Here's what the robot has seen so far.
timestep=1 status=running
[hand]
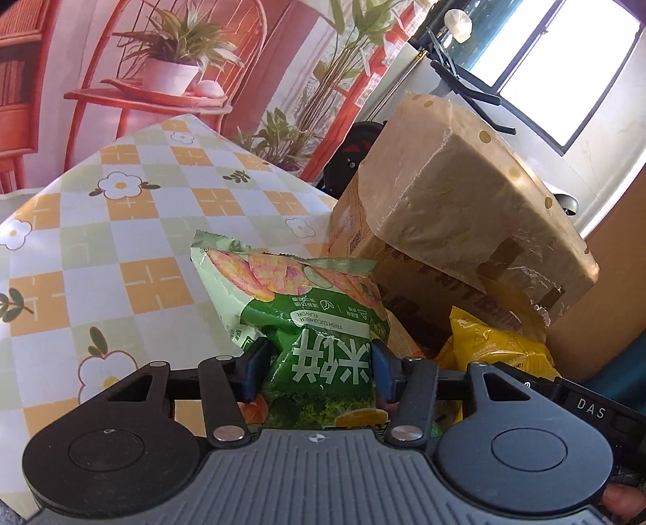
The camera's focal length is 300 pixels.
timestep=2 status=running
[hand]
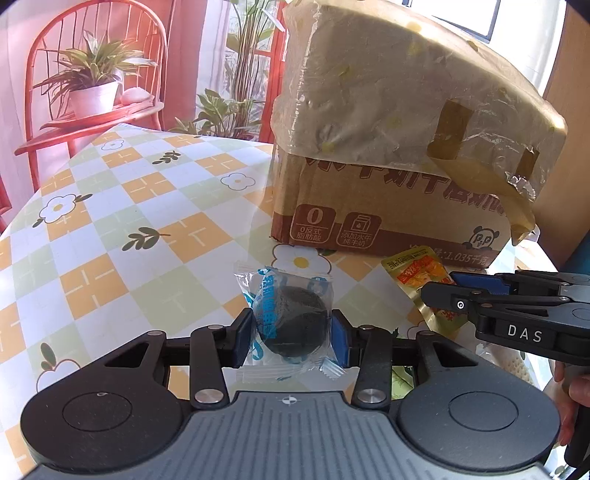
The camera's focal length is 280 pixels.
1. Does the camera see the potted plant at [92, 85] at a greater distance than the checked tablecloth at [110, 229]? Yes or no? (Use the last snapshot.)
Yes
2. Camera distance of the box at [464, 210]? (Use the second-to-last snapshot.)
Approx. 9 in
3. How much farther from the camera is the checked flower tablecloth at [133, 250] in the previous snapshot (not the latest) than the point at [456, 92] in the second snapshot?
3 in
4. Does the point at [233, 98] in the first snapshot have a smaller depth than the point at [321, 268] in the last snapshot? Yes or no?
No
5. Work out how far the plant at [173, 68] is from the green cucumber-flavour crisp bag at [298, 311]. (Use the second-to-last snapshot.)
Approx. 28 in
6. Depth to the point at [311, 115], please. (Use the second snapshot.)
Approx. 7 in
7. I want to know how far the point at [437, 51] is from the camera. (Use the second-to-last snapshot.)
Approx. 34 in
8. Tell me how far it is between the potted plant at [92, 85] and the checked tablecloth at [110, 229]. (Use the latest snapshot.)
Approx. 21 in
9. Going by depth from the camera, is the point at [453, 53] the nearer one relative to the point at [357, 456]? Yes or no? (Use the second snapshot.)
No
